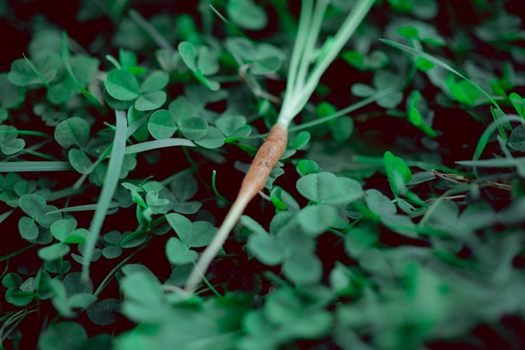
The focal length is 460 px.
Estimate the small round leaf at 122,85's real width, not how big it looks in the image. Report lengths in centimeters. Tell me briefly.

Side to side, the width of the small round leaf at 122,85 is about 1.3cm.

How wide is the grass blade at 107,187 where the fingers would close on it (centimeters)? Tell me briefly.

Width-wise, the grass blade at 107,187 comes in at 0.5cm.

